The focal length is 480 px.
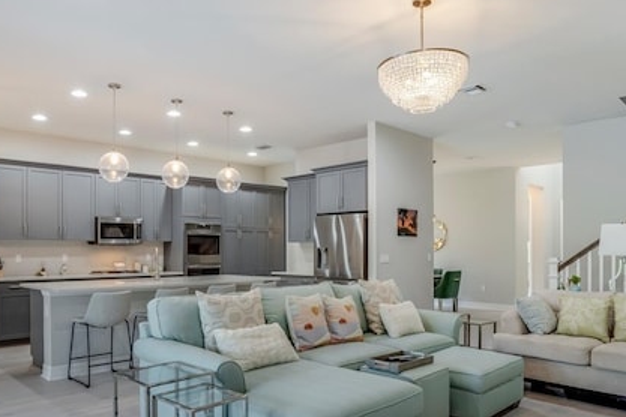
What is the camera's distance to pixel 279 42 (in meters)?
3.86

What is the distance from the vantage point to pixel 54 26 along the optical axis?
11.3ft

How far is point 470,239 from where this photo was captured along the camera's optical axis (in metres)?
10.8

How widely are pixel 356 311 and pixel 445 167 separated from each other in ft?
22.7

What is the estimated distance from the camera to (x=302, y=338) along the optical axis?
11.6 feet

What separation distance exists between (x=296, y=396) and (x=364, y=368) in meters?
0.94

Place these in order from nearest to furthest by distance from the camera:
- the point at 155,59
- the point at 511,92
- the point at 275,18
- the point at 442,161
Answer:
the point at 275,18
the point at 155,59
the point at 511,92
the point at 442,161

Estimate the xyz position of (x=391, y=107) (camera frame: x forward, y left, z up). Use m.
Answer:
(5.76, -0.88, 1.16)

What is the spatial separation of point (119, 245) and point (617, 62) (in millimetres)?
6641

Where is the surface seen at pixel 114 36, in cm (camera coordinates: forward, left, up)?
(364, 152, 131)

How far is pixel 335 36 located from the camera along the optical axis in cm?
381

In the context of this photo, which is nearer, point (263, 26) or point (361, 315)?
point (263, 26)

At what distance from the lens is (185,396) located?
2.62 m

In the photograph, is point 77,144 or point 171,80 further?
point 77,144

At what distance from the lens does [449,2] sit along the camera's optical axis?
3.35m

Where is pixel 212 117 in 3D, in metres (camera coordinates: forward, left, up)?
(6.08, 1.29, 1.14)

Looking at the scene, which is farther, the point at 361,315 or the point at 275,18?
the point at 361,315

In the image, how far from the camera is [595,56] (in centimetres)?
443

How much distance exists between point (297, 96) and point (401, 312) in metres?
2.53

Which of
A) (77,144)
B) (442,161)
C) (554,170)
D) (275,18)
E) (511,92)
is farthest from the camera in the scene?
(554,170)

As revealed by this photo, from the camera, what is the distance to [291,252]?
28.5ft

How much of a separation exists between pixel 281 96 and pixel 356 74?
37.6 inches

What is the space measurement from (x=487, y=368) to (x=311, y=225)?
4.40 m
